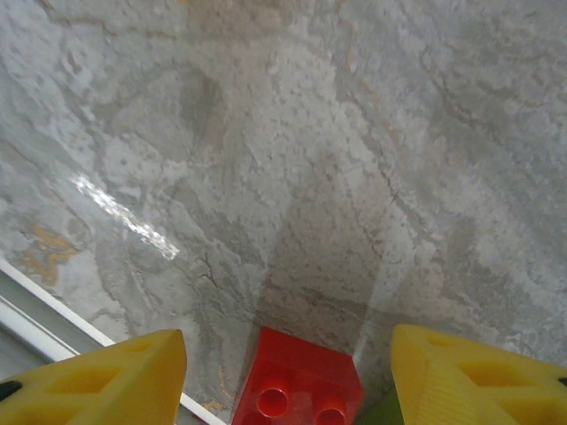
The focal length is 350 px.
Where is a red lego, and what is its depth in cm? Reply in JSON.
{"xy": [299, 385], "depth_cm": 9.4}
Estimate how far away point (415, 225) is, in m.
0.11
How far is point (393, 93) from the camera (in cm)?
10.4
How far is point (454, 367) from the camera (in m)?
0.07
